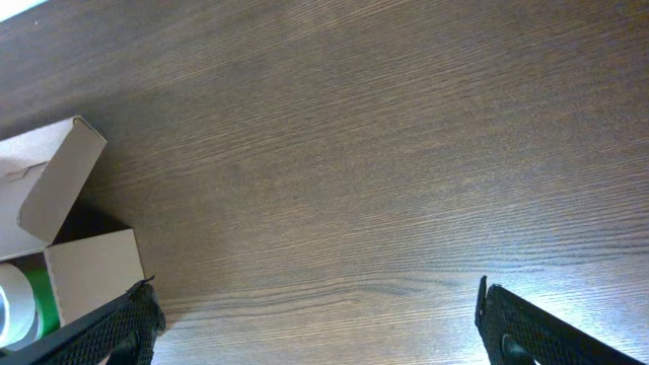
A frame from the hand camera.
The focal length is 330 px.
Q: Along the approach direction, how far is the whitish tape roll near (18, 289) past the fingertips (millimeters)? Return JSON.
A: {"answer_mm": 189}
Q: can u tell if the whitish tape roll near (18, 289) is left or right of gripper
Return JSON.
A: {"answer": "left"}
